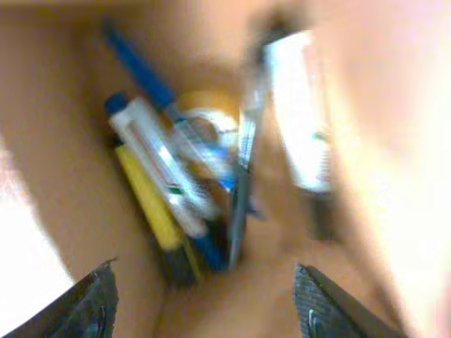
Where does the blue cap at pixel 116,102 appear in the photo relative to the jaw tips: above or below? Above.
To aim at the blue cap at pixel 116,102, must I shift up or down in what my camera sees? Up.
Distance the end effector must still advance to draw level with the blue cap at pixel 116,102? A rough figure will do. About 9 cm.
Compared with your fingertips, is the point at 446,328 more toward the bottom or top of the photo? Bottom.
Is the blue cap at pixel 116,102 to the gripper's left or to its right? Left.
